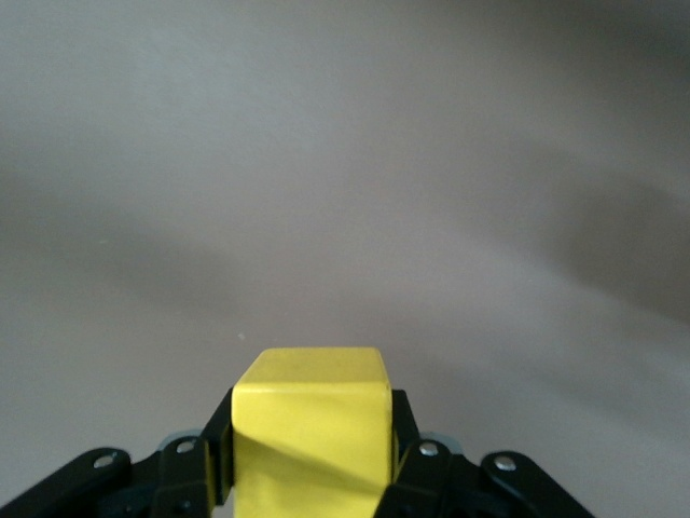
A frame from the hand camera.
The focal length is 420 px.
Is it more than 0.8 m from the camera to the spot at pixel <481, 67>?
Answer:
No
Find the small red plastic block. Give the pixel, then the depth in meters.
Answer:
I can't tell, because I don't see any small red plastic block.
